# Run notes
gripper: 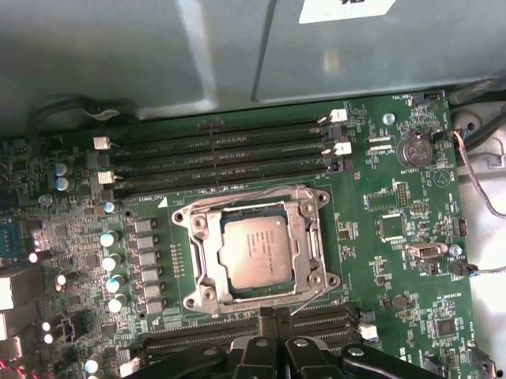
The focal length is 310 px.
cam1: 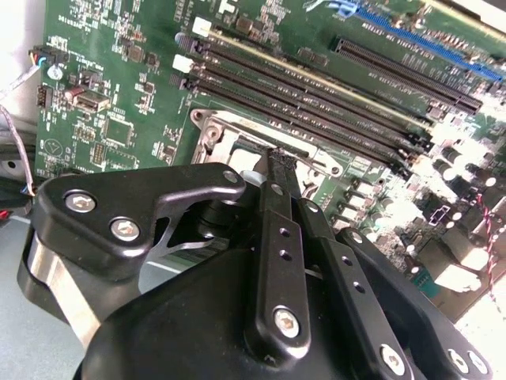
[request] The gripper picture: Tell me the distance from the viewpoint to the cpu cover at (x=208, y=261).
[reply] Depth: 196 mm.
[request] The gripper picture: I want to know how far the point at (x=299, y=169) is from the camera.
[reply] It's 202 mm away.
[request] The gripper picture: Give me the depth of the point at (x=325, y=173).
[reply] It's roughly 207 mm from the lens.
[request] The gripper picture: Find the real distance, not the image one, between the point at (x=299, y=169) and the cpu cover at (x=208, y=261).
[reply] I get 82 mm.
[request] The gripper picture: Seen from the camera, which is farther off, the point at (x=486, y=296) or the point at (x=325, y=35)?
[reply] It's the point at (x=486, y=296).
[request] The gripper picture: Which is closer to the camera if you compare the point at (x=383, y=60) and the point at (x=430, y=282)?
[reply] The point at (x=383, y=60) is closer to the camera.
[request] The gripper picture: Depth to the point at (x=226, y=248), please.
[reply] It's about 196 mm away.
